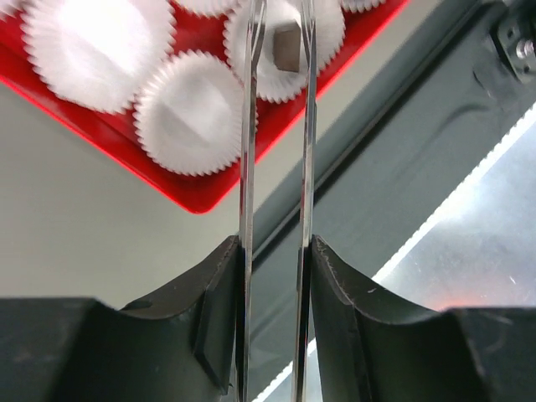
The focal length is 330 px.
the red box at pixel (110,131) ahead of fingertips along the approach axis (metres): 0.08
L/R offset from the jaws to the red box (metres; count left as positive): 0.10
